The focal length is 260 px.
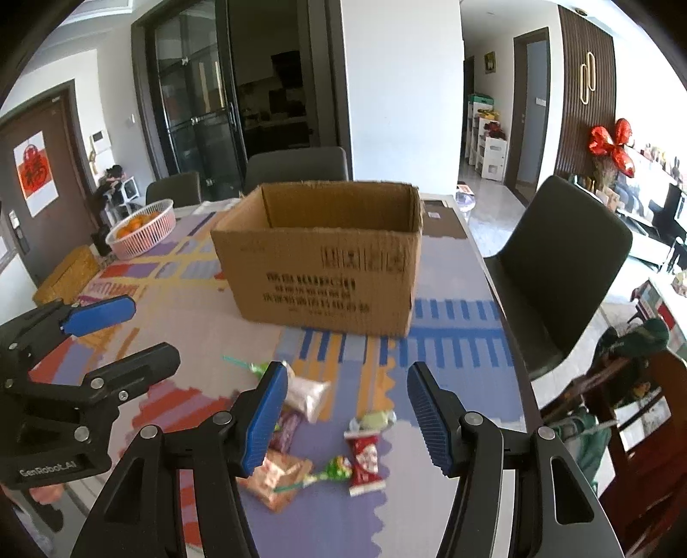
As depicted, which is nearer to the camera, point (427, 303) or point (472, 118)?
point (427, 303)

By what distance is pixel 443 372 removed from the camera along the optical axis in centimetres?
29.2

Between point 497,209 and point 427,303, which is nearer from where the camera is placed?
point 427,303

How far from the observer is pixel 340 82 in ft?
3.423

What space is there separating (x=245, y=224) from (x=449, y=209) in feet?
1.652

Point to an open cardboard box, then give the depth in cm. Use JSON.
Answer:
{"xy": [317, 266], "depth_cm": 27.2}

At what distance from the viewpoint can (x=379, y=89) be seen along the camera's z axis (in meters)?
1.050

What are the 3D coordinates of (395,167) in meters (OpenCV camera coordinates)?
(0.270, -0.717, 1.343)

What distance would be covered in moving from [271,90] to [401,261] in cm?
395.7

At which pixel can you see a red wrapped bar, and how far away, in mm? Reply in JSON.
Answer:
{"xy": [365, 462], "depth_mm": 208}

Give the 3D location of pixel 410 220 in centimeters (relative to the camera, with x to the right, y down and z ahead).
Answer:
(9.0, -10.6, 35.9)

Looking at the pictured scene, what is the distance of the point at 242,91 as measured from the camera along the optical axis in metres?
2.733

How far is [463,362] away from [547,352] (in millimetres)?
449

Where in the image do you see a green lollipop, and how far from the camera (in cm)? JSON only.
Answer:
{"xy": [337, 468], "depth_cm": 20.2}

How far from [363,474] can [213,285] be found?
0.401 meters

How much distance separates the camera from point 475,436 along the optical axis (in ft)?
0.216

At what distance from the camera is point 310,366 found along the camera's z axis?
0.313 m

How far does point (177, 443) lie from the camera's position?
0.062m

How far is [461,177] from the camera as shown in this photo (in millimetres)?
3055

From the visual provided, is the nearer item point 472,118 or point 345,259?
point 345,259

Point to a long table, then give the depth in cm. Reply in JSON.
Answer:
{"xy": [451, 300], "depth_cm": 37.9}
